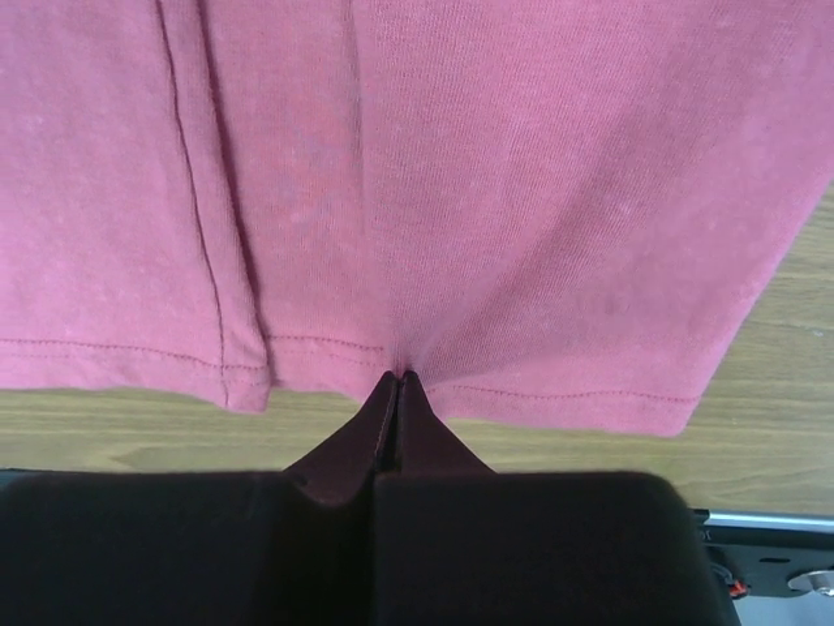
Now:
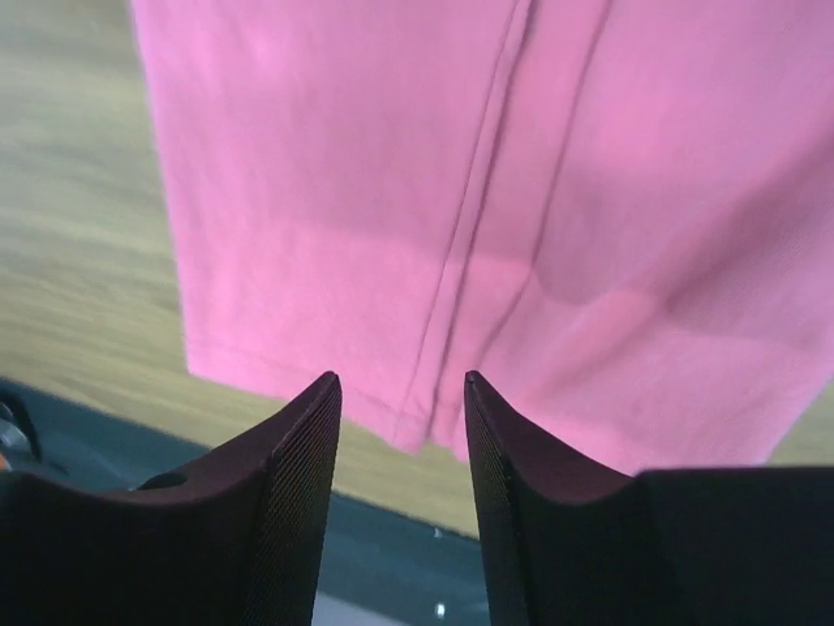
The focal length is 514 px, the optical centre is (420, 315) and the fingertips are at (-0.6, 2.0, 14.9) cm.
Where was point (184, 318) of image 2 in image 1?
out of view
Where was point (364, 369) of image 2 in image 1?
[150, 318]
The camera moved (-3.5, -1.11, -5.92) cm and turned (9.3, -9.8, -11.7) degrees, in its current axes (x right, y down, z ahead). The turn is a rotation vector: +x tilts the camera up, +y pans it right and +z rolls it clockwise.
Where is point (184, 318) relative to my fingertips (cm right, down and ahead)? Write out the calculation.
Same point in image 1: out of view, so can't triangulate
Estimated depth ≈ 25.9 cm
Right of the camera = (x − centre x) × depth ÷ focal length = (184 − 420) × 25.9 ÷ 514 = -11.9 cm
Down from the camera = (y − centre y) × depth ÷ focal length = (318 − 315) × 25.9 ÷ 514 = 0.2 cm
From the fingertips = (right, down, depth) − fingertips = (-11.9, 0.2, 25.9) − (-0.6, 2.0, 14.9) = (-11.3, -1.8, 11.0) cm
Between the fingers? no
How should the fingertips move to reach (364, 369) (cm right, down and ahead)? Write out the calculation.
Same point in image 1: (150, 318)
Lens distortion: small
Corrected for the turn = (150, 318) rotated by (-9.3, 9.8, 11.7) degrees = (249, 356)
Shift in x = 249 − 364 = -115 px
Pixels from centre = 249 − 420 = -171 px
Depth = (focal length × move right − pixels from centre × move ahead) ÷ shift = (514 × (-3.5) − (-171) × (-5.92)) ÷ (-115) = (-1799 − 1012.32) ÷ (-115) = -2811.32 ÷ (-115) = 24.4 cm
Right of the camera = (x − centre x) × depth ÷ focal length = (364 − 420) × 24.4 ÷ 514 = -2.7 cm
Down from the camera = (y − centre y) × depth ÷ focal length = (369 − 315) × 24.4 ÷ 514 = 2.6 cm
From the fingertips = (right, down, depth) − fingertips = (-2.7, 2.6, 24.4) − (-0.6, 2.0, 14.9) = (-2.1, 0.6, 9.5) cm
Between the fingers? no
